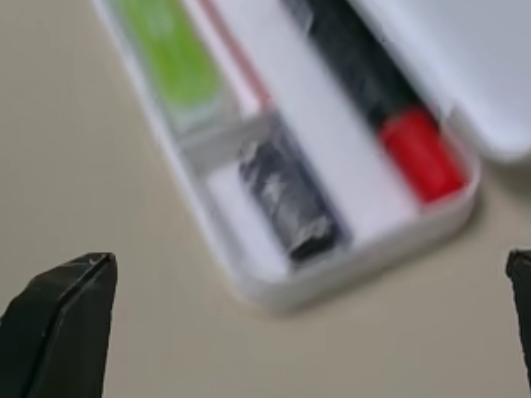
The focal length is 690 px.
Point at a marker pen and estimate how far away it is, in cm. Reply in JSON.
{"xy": [358, 58], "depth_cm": 23.5}
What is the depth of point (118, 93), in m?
0.256
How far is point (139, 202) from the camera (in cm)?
23.2
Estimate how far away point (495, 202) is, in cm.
22.5
